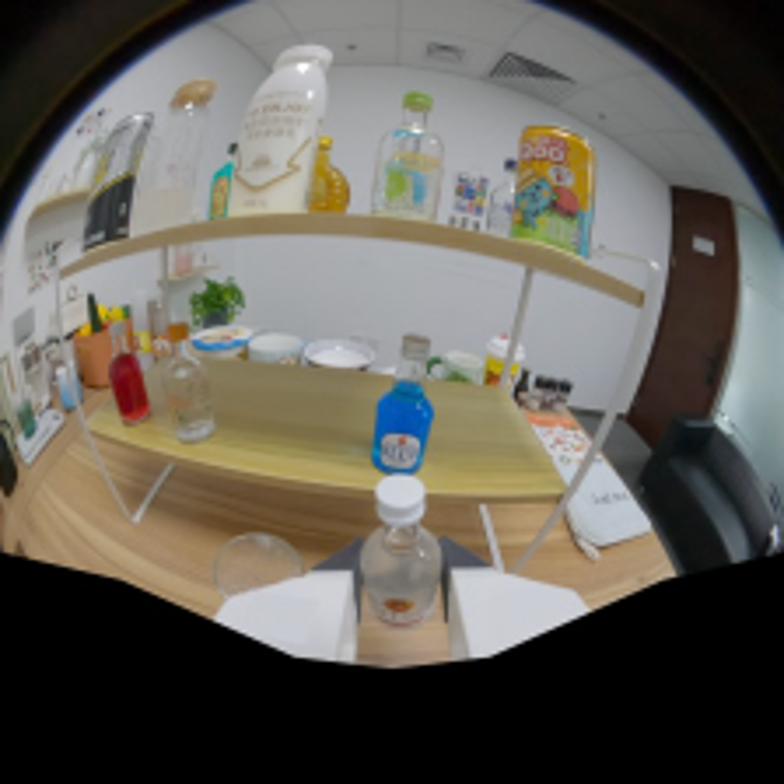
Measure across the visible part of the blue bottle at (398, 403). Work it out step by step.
True size ≈ 3.5 cm
Edges: (379, 400), (431, 408)
Apparent size = √((431 − 379)² + (408 − 400)²) = 53 px
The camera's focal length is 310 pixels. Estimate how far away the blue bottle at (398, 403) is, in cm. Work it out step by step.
Distance from the camera = focal length × true size ÷ apparent size = 310 × 3.5 ÷ 53 = 20.5 cm
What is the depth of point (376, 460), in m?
0.22
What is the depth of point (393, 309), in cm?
197.1
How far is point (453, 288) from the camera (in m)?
1.90
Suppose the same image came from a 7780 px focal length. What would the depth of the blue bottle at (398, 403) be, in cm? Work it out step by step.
Distance from the camera = focal length × true size ÷ apparent size = 7780 × 3.5 ÷ 53 = 513.8 cm
